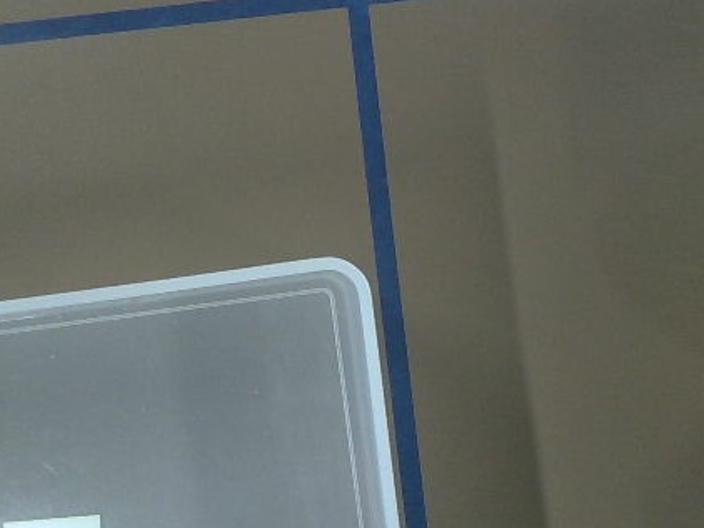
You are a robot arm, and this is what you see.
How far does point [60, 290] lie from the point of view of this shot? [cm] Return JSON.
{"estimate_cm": 36.2}

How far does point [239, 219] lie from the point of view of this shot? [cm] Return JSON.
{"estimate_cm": 36.0}

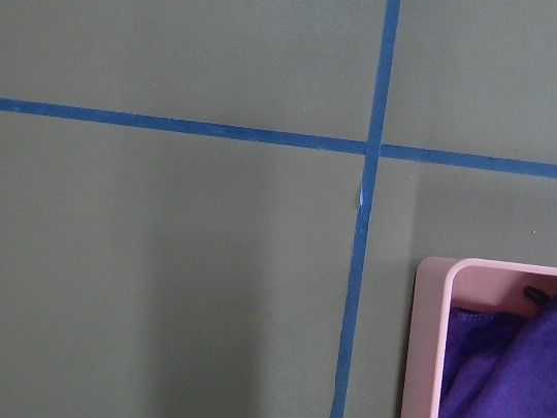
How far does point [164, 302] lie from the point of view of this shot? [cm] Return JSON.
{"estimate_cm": 37.8}

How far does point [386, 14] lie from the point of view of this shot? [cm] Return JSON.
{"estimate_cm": 36.8}

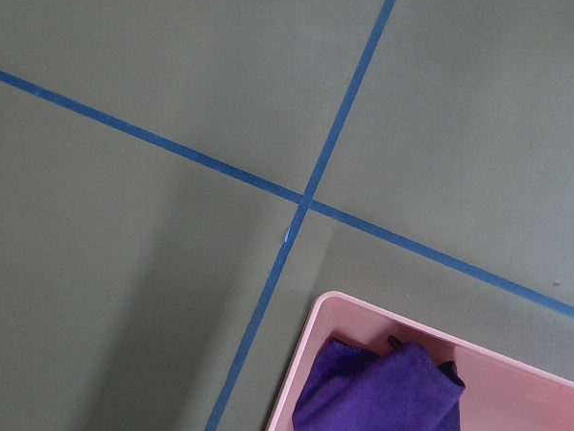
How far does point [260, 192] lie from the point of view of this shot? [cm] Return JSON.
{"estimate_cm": 43.9}

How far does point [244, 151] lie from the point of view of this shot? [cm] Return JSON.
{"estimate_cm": 44.3}

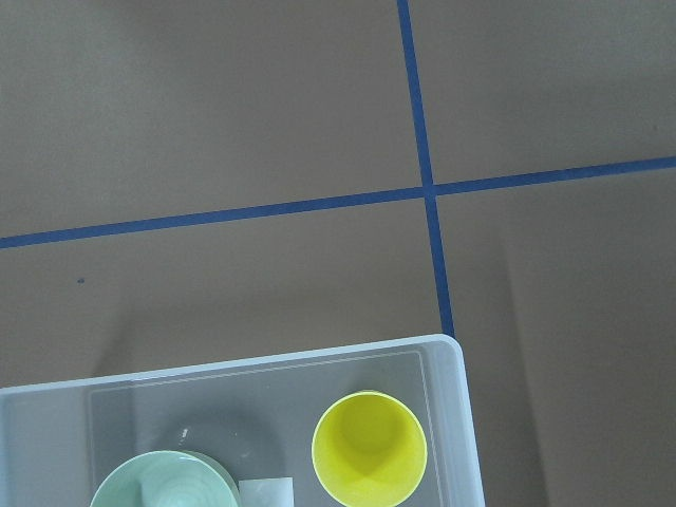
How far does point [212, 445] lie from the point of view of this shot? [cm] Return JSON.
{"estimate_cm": 41.7}

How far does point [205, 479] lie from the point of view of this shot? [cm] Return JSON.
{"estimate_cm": 41.0}

